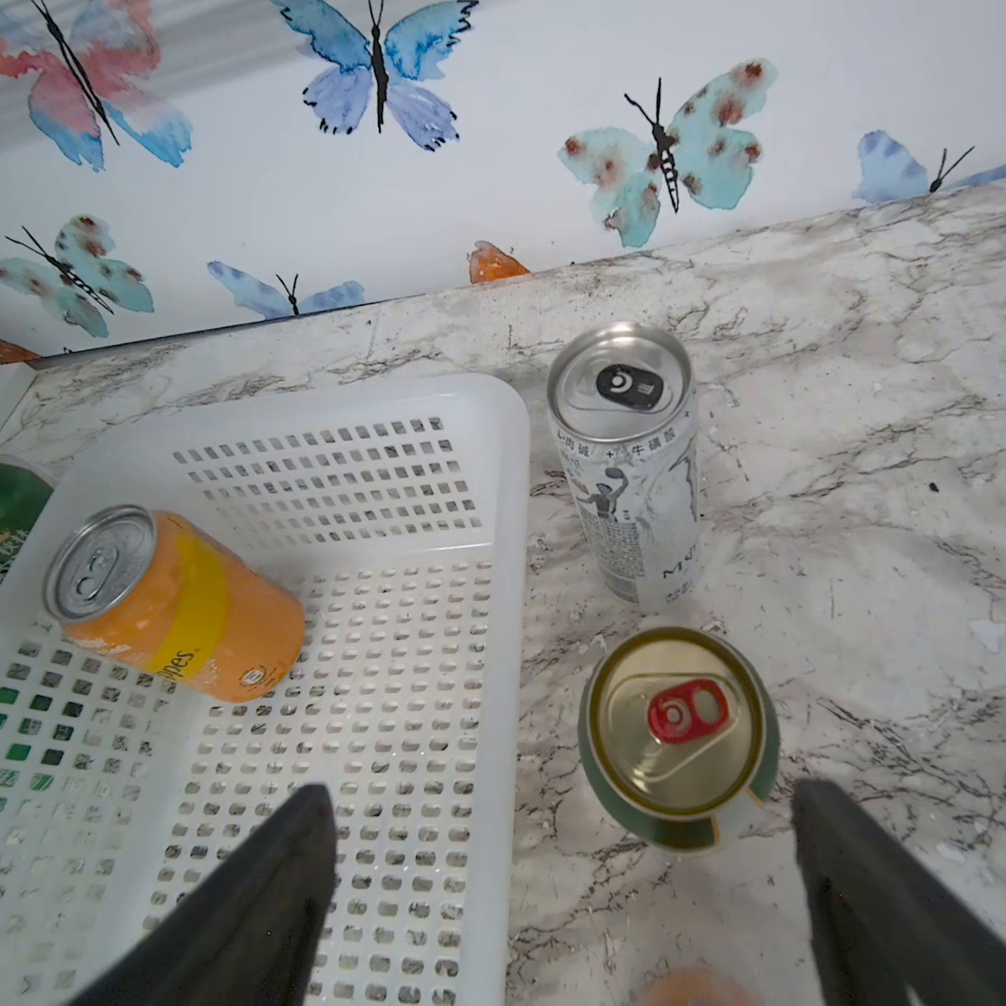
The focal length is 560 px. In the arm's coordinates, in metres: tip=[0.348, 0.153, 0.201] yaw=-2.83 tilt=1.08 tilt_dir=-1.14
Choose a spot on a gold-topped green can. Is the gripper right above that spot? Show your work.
Gold-topped green can: pixel (677, 714)
Going straight down, the gripper lands at: (644, 880)
Offset right in the image ≈ 0.022 m
Offset up in the image ≈ 0.035 m
Image right, in the arm's axes = (cos(yaw), sin(yaw)) = (cos(-2.83), sin(-2.83)) = (-0.952, -0.307)
Image up, in the arm's axes = (-sin(yaw), cos(yaw)) = (0.307, -0.952)
Move = offset right · image right + offset up · image up = 0.022 · (-0.952, -0.307) + 0.035 · (0.307, -0.952) = (-0.010, -0.040) m
Target = tip + move = (0.348, 0.153) + (-0.010, -0.040) = (0.338, 0.113) m
Length of the move = √((-0.010)² + (-0.040)²) = 0.041 m
Lined up (within 0.02 m)? 0.041 ≥ 0.02, so no
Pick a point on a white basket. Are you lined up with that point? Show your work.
White basket: pixel (29, 850)
Going straight down, the gripper lands at: (644, 880)
Offset right in the image ≈ -0.266 m
Offset up in the image ≈ 0.006 m
Image right, in the arm's axes = (cos(yaw), sin(yaw)) = (cos(-2.83), sin(-2.83)) = (-0.952, -0.307)
Image up, in the arm's axes = (-sin(yaw), cos(yaw)) = (0.307, -0.952)
Move = offset right · image right + offset up · image up = -0.266 · (-0.952, -0.307) + 0.006 · (0.307, -0.952) = (0.255, 0.076) m
Target = tip + move = (0.348, 0.153) + (0.255, 0.076) = (0.603, 0.229) m
Length of the move = √(0.255² + 0.076²) = 0.266 m
Lined up (within 0.02 m)? 0.266 ≥ 0.02, so no
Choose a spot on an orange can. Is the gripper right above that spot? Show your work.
Orange can: pixel (152, 595)
Going straight down, the gripper lands at: (644, 880)
Offset right in the image ≈ -0.190 m
Offset up in the image ≈ 0.089 m
Image right, in the arm's axes = (cos(yaw), sin(yaw)) = (cos(-2.83), sin(-2.83)) = (-0.952, -0.307)
Image up, in the arm's axes = (-sin(yaw), cos(yaw)) = (0.307, -0.952)
Move = offset right · image right + offset up · image up = -0.190 · (-0.952, -0.307) + 0.089 · (0.307, -0.952) = (0.208, -0.026) m
Target = tip + move = (0.348, 0.153) + (0.208, -0.026) = (0.556, 0.127) m
Length of the move = √(0.208² + (-0.026)²) = 0.210 m
Lined up (within 0.02 m)? 0.210 ≥ 0.02, so no
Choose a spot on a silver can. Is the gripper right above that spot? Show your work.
Silver can: pixel (622, 396)
Going straight down, the gripper lands at: (644, 880)
Offset right in the image ≈ 0.015 m, after correcting for the viewing angle (in raw pixels, the point is left of the landing spot)
Offset up in the image ≈ 0.131 m
Image right, in the arm's axes = (cos(yaw), sin(yaw)) = (cos(-2.83), sin(-2.83)) = (-0.952, -0.307)
Image up, in the arm's axes = (-sin(yaw), cos(yaw)) = (0.307, -0.952)
Move = offset right · image right + offset up · image up = 0.015 · (-0.952, -0.307) + 0.131 · (0.307, -0.952) = (0.026, -0.129) m
Target = tip + move = (0.348, 0.153) + (0.026, -0.129) = (0.374, 0.024) m
Length of the move = √(0.026² + (-0.129)²) = 0.132 m
Lined up (within 0.02 m)? 0.132 ≥ 0.02, so no
